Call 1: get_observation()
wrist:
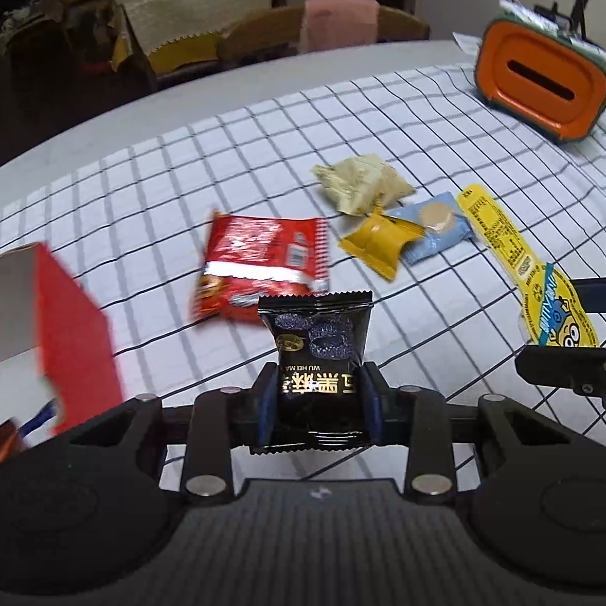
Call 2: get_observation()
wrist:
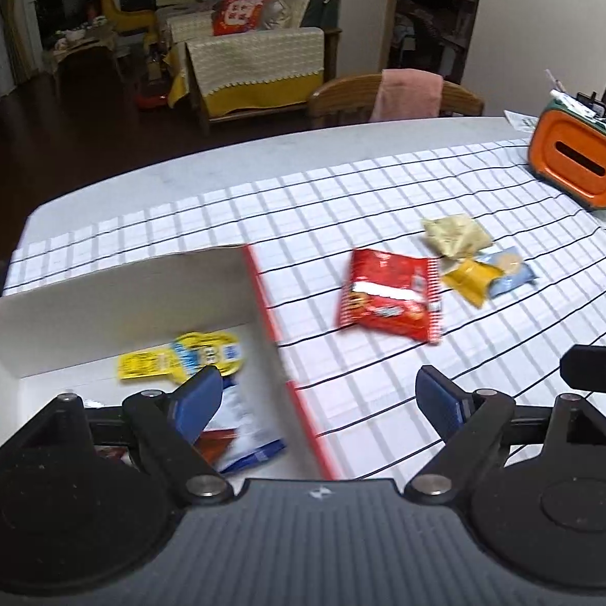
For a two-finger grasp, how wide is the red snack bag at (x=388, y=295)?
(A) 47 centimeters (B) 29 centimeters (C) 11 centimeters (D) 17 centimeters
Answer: (C)
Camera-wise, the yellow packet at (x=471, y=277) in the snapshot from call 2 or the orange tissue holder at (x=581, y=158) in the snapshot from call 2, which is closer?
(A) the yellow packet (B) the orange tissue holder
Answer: (A)
